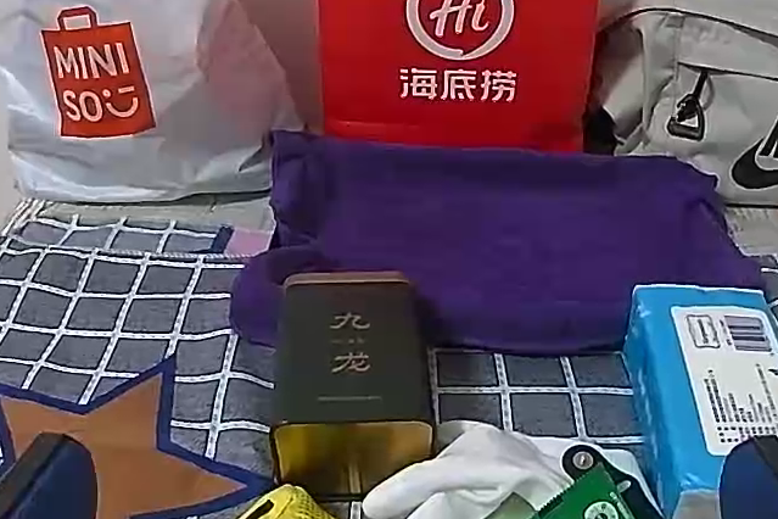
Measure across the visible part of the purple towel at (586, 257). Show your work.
Physical size ≈ 34.7 cm
Edge pixels: (274, 236), (757, 269)
Apparent size = √((757 − 274)² + (269 − 236)²) = 484 px
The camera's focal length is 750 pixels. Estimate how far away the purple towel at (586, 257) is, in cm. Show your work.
Depth = focal length × physical size / apparent size = 750 × 34.7 / 484 = 53.8 cm
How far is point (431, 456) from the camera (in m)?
0.362
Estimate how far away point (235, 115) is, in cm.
57.1
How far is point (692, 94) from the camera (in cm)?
61.3
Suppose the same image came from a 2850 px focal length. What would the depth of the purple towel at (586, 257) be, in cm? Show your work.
Depth = focal length × physical size / apparent size = 2850 × 34.7 / 484 = 204.3 cm
